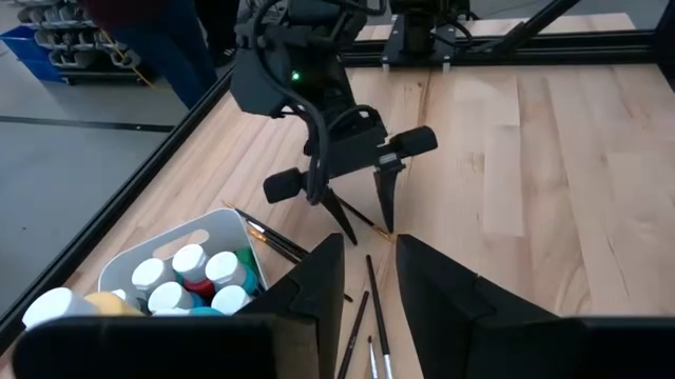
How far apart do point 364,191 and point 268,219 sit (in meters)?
0.127

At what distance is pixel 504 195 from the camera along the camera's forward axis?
0.397 meters

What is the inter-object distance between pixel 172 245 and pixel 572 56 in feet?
2.123

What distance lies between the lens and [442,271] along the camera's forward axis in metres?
0.077

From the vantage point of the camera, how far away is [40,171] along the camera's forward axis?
2.160 meters

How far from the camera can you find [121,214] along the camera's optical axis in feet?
1.595

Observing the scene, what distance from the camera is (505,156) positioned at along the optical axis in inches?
17.22

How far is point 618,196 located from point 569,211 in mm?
59

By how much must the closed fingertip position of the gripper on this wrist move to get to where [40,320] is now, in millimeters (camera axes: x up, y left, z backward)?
(-52, 177, -79)

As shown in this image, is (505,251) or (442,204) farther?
(442,204)

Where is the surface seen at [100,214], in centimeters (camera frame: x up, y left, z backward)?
(-3.0, 33.0, -46.6)

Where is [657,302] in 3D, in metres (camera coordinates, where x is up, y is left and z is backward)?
(-0.096, -0.276, -0.294)

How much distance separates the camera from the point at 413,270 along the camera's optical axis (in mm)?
85

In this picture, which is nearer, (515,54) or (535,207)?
(535,207)

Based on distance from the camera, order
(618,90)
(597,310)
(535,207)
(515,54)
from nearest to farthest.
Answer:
(597,310) < (535,207) < (618,90) < (515,54)

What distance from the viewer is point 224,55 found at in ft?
9.159

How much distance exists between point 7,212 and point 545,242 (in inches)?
103.69

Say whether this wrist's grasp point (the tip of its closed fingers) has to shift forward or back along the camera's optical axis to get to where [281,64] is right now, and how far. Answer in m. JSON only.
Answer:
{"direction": "forward", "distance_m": 0.168}

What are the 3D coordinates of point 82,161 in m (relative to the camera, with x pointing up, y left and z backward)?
(0.198, 1.647, -2.161)

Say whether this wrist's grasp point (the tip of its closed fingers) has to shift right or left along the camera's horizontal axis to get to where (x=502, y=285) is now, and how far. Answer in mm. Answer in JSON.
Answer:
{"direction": "right", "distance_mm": 146}

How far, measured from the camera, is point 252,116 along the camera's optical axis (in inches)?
23.73

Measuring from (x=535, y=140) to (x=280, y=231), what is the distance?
13.85 inches

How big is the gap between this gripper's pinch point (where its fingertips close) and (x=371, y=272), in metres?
0.256

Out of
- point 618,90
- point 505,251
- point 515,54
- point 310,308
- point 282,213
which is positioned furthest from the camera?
point 515,54

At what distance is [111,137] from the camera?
2.304 meters

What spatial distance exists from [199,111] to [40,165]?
2330mm

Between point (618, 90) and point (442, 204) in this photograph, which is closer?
point (442, 204)
